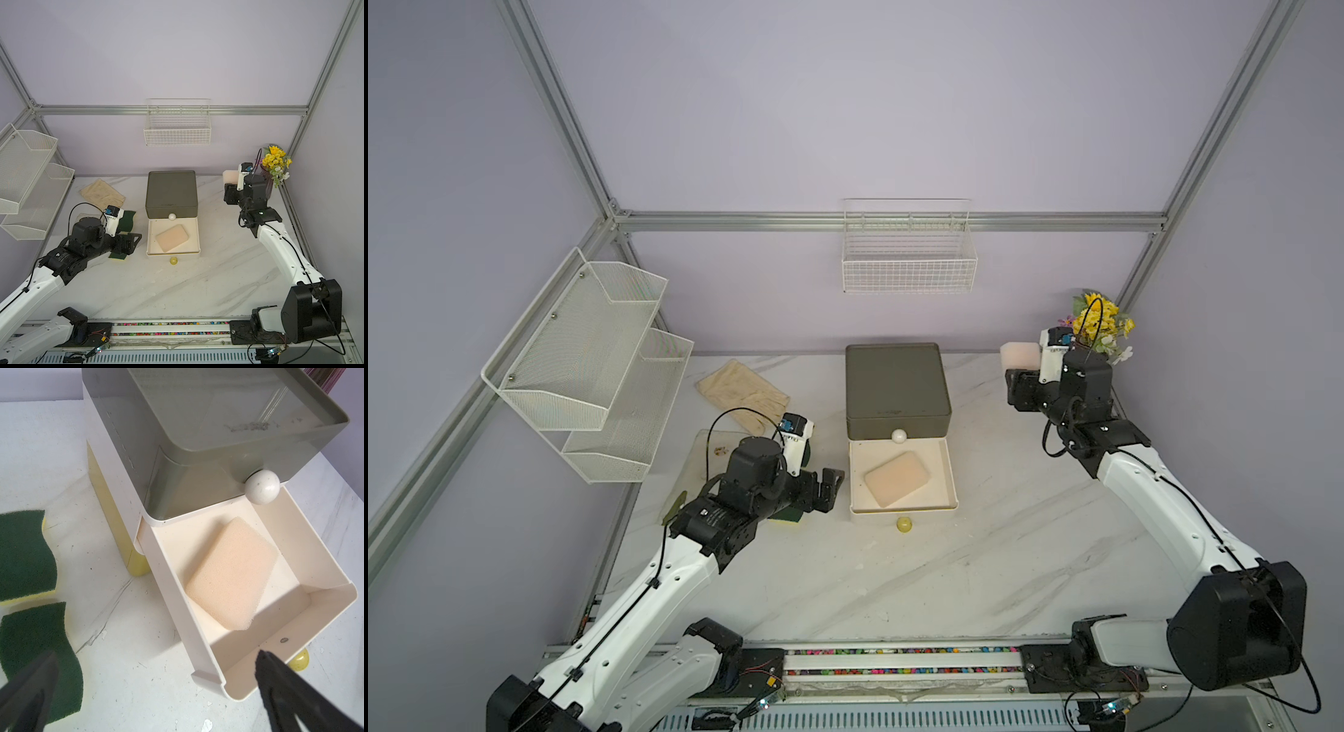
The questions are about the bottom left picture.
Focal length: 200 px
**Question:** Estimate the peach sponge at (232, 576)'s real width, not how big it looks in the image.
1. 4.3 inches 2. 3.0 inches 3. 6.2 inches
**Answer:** 2

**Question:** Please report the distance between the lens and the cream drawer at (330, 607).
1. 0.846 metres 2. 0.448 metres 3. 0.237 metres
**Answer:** 3

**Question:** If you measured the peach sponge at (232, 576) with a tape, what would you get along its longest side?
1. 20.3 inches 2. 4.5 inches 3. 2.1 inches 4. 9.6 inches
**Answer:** 2

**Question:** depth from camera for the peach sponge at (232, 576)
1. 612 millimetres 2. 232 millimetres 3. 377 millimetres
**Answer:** 2

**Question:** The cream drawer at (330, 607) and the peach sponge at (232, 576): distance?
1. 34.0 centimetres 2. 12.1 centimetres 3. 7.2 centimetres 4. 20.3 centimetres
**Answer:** 2

